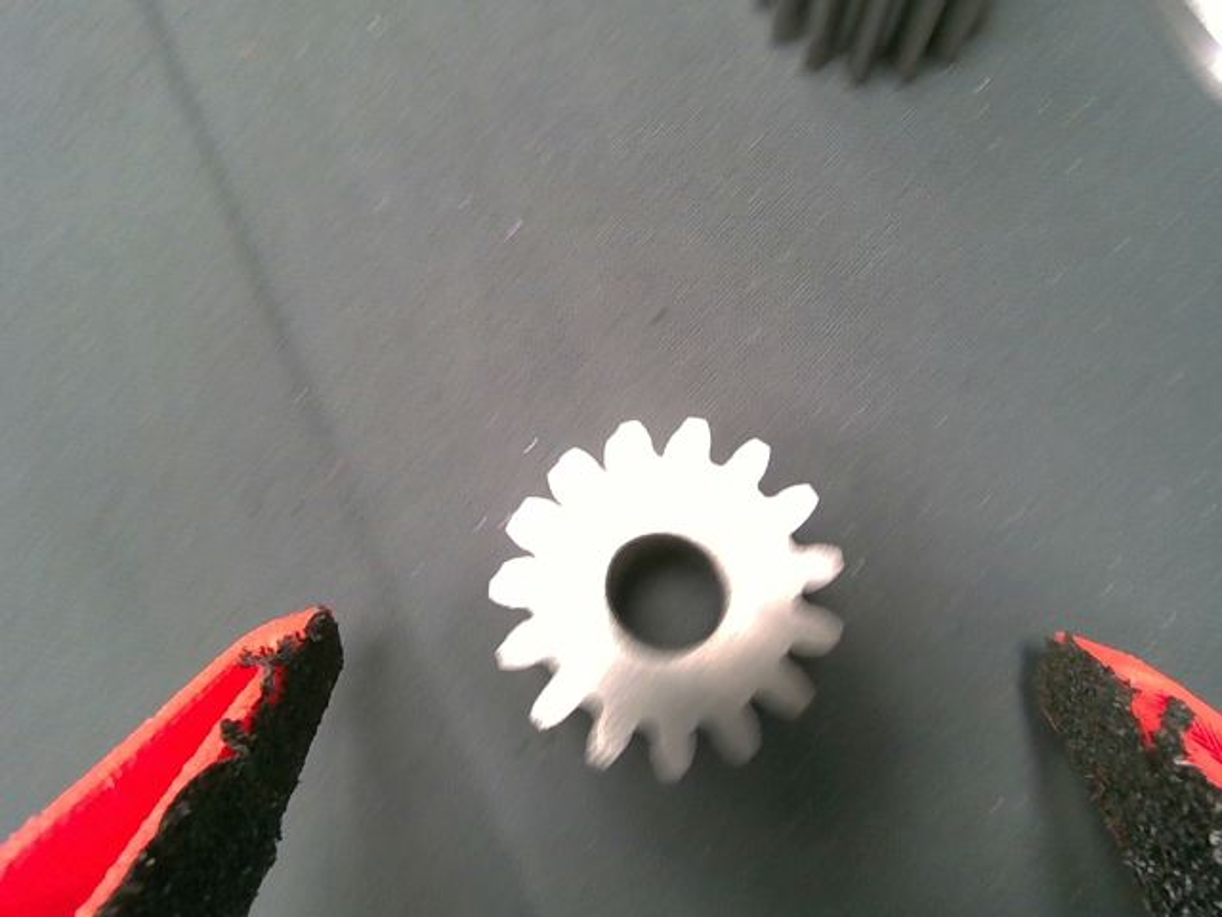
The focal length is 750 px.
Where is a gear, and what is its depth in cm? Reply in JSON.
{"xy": [638, 686], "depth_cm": 8.6}
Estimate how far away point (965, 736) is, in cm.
10.5
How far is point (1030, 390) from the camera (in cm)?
11.5
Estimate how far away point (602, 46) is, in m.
0.133
